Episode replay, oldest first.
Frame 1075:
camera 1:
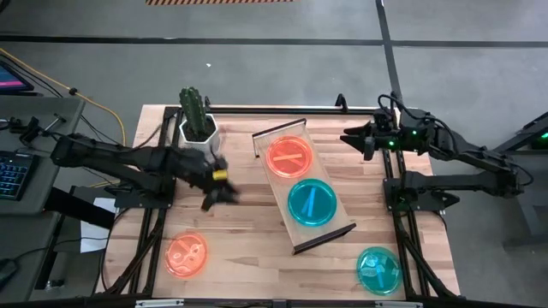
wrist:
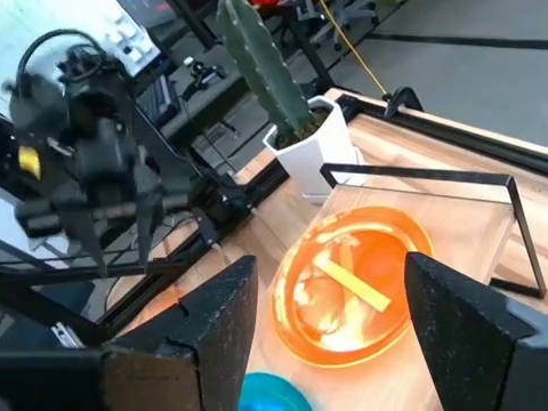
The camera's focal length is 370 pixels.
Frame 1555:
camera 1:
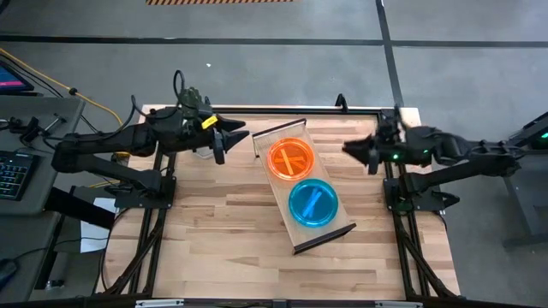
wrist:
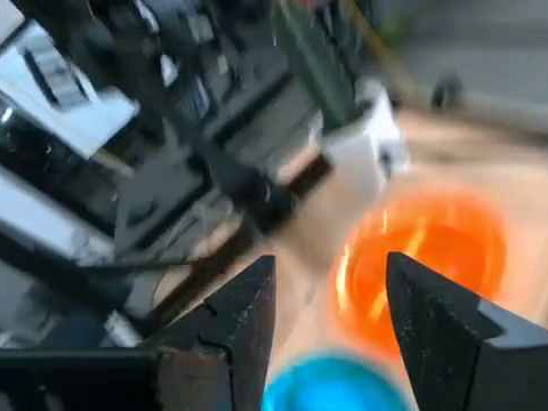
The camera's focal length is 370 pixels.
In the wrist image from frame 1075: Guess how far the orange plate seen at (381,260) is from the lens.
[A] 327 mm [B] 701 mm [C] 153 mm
A

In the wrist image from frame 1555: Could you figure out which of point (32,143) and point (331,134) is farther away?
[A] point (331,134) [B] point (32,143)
B

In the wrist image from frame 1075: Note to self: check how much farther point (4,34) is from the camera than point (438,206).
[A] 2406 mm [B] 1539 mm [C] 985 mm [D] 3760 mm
A

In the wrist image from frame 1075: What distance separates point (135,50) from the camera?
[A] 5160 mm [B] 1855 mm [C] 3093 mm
C

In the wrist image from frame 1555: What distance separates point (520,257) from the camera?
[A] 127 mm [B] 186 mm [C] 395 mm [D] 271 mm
D

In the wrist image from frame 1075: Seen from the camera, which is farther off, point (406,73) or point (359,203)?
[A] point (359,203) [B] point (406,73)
B

